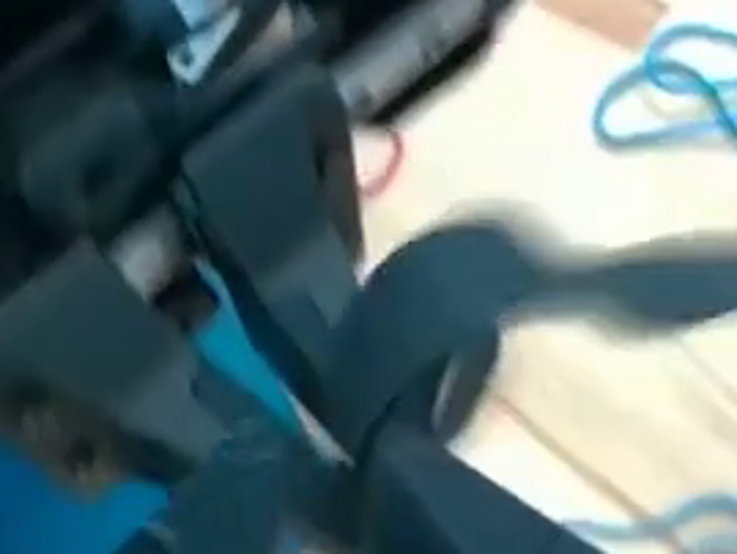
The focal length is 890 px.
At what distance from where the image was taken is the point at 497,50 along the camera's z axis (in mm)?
419

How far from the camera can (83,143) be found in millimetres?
138

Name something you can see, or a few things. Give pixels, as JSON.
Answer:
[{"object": "dark rubber band", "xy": [667, 292]}]

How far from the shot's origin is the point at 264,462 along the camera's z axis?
0.297ft

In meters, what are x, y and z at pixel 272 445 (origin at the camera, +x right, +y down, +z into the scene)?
(-0.011, 0.018, 0.095)

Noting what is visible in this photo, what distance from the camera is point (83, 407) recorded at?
0.13 m

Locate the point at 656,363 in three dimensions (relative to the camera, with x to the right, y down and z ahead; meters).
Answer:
(0.102, 0.032, 0.335)

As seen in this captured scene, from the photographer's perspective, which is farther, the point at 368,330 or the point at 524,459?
the point at 524,459

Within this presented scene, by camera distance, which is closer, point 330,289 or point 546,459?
point 330,289

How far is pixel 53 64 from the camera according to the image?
0.14 m

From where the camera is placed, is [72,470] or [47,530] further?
[47,530]

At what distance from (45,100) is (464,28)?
0.280 feet

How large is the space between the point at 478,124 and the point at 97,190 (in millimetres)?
292

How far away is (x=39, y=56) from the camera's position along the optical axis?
138 mm

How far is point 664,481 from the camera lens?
320 mm

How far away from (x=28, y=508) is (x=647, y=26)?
0.40 m

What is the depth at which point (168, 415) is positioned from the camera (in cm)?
13.0

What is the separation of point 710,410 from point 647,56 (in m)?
0.15
